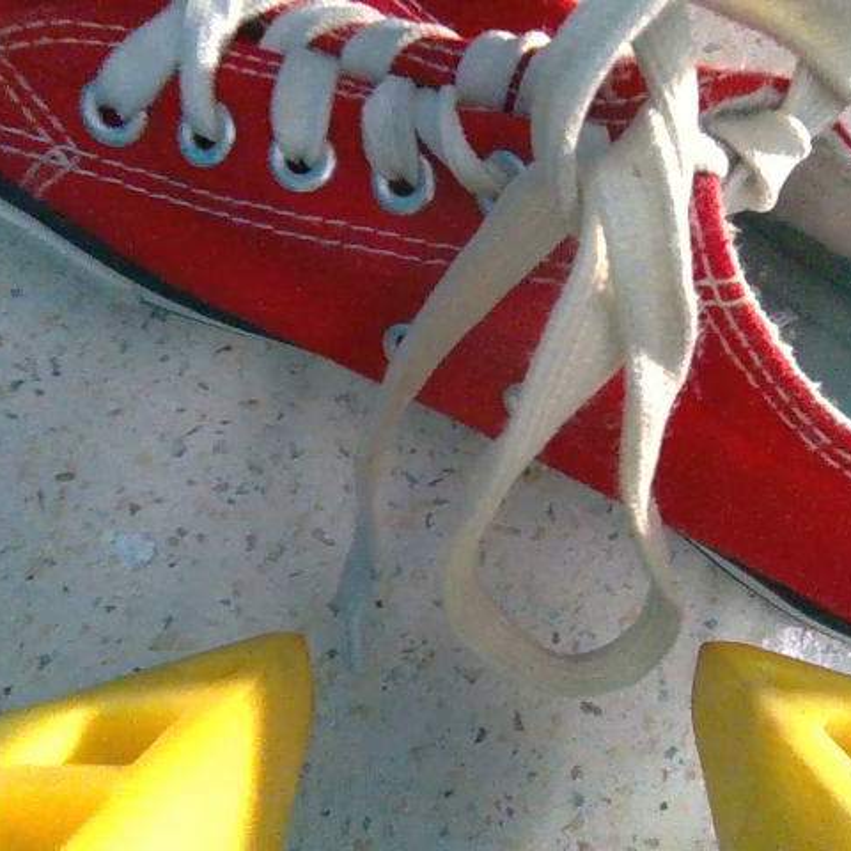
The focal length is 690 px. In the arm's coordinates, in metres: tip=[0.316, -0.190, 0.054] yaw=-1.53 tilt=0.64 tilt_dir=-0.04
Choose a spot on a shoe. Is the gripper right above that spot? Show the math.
Shoe: pixel (632, 261)
Spot straight below the gripper: (490, 636)
Offset right in the image ≈ 0.010 m
Offset up in the image ≈ 0.044 m
Image right, in the arm's axes = (cos(yaw), sin(yaw)) = (cos(-1.53), sin(-1.53)) = (0.041, -0.999)
Image up, in the arm's axes = (-sin(yaw), cos(yaw)) = (0.999, 0.041)
Move = offset right * image right + offset up * image up = 0.010 * (0.041, -0.999) + 0.044 * (0.999, 0.041) = (0.044, -0.008) m
Goal = tip + move = (0.316, -0.190) + (0.044, -0.008) = (0.360, -0.198) m
Length of the move = sqrt(0.044^2 + (-0.008)^2) = 0.045 m
Lined up (within 0.02 m)? 0.045 >= 0.02, so no
